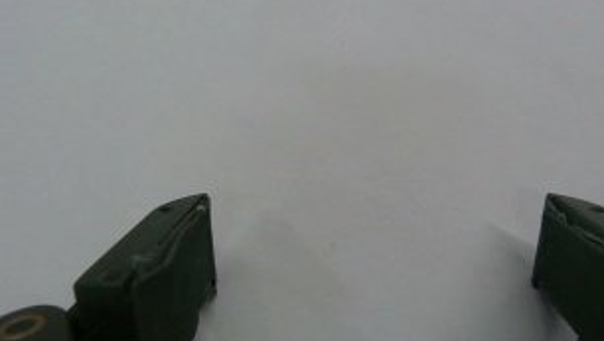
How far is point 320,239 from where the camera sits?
0.111m

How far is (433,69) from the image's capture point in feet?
0.461

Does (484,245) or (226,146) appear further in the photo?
(226,146)

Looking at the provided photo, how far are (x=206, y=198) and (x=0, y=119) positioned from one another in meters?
0.088

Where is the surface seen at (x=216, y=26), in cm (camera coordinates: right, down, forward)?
(-3.0, -5.0, 15.7)

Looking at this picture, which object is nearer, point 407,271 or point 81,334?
point 81,334

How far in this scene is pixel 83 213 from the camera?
4.69 inches

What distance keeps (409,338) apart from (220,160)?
7.0cm

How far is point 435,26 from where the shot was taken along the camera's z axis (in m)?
0.152

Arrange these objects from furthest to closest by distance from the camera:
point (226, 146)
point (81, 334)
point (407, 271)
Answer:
point (226, 146), point (407, 271), point (81, 334)

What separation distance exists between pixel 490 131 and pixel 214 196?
83 mm

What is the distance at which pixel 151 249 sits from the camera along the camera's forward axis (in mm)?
70

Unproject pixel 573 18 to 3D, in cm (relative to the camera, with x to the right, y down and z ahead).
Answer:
(9.9, -5.6, 15.1)

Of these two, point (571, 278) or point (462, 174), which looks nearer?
point (571, 278)

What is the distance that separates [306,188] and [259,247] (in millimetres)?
21

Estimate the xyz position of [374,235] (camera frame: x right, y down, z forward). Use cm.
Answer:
(1.9, 1.7, 11.0)

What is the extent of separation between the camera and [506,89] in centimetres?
13.5

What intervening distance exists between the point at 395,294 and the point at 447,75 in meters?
0.076

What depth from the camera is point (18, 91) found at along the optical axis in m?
0.145

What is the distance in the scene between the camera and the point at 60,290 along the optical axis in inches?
4.25

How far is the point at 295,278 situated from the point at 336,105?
57mm

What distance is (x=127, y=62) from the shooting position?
14.9 cm

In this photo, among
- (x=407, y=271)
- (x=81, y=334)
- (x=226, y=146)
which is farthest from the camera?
(x=226, y=146)
